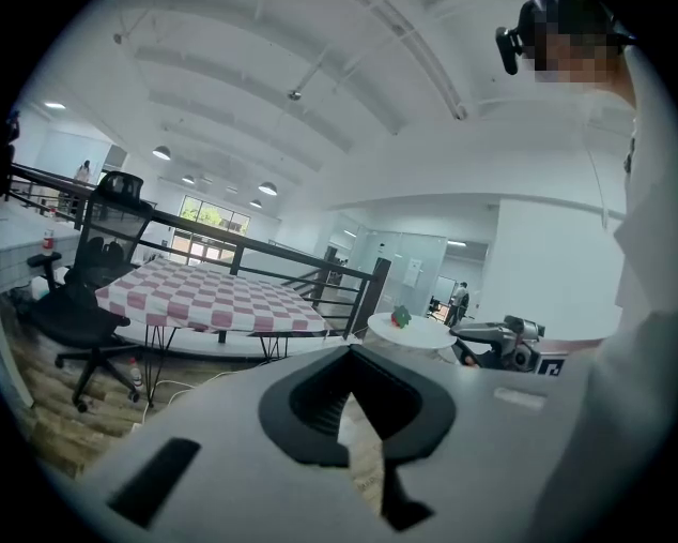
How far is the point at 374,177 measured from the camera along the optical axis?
2580 millimetres

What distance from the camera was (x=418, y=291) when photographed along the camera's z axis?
366.1cm

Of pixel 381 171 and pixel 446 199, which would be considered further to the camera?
pixel 381 171

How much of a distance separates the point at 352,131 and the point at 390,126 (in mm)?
1037

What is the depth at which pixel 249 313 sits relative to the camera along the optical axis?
0.69 m

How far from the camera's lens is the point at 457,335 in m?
0.22

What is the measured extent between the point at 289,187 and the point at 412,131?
5182 mm

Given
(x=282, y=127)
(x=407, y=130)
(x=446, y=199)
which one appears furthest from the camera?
(x=282, y=127)

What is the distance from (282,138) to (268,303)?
15.350 ft

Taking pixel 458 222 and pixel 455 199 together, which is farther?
pixel 458 222

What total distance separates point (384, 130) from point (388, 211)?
2.46 meters

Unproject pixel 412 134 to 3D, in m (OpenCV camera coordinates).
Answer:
(1.209, -2.311, 2.082)

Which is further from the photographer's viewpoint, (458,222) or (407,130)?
(458,222)

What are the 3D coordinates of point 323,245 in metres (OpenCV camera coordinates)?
(-0.423, -0.700, 4.367)

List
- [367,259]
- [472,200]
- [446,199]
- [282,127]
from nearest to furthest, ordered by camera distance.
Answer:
[472,200], [446,199], [282,127], [367,259]

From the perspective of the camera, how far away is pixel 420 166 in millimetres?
1892

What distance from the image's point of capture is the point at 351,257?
513.3 centimetres

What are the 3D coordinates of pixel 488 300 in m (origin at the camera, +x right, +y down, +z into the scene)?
(1.434, 0.286, 1.210)

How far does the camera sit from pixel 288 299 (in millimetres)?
1057

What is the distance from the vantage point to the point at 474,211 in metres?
2.87

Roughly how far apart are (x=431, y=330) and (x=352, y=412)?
1.36 metres

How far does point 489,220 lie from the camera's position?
2602 mm

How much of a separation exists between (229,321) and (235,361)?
0.92 meters
